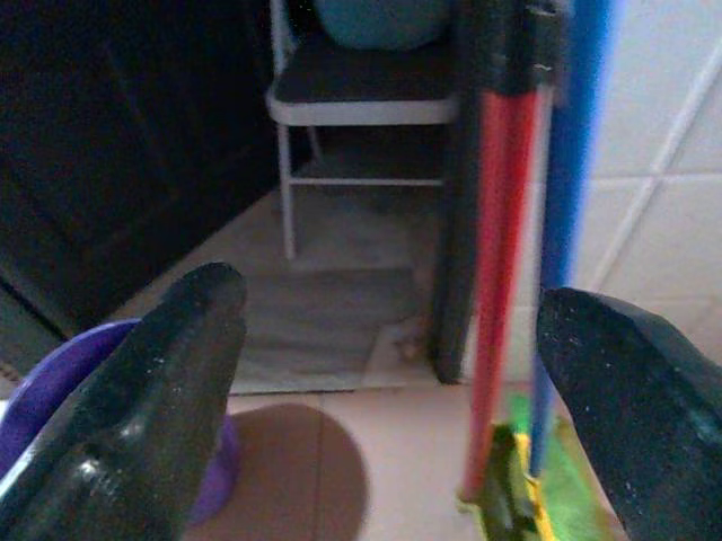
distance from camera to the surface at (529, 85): 176 mm
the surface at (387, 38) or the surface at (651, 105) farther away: The surface at (387, 38)
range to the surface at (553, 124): 200 mm
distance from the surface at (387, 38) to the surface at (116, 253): 719 mm
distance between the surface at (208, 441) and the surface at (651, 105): 520 mm
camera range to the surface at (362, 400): 897 mm
